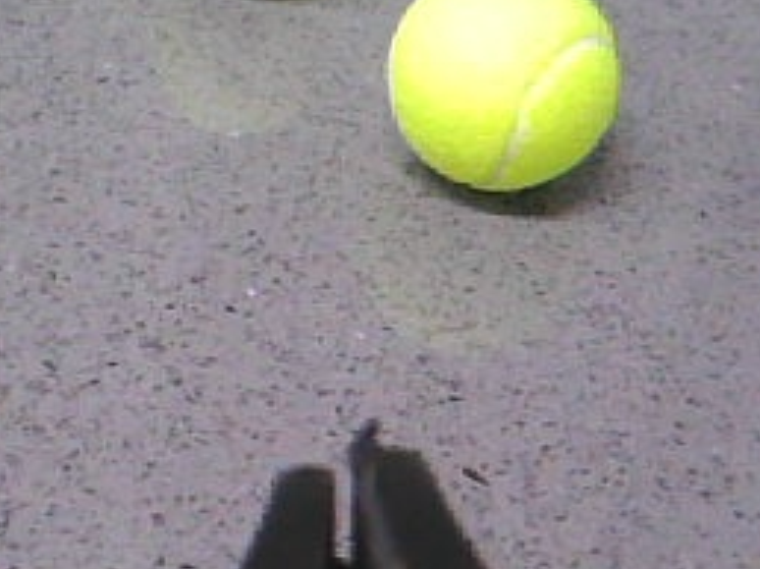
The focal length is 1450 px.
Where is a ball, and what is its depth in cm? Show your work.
Location: (502, 75)
Endpoints: (387, 76), (623, 76)
Span in pixels = 623 - 387 = 236 px
Physical span ≈ 6.6 cm
Distance = focal length × physical span / span in pixels = 1450 × 6.6 / 236 = 40.6 cm
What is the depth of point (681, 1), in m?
0.543
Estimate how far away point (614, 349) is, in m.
0.375
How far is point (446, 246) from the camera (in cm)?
40.3
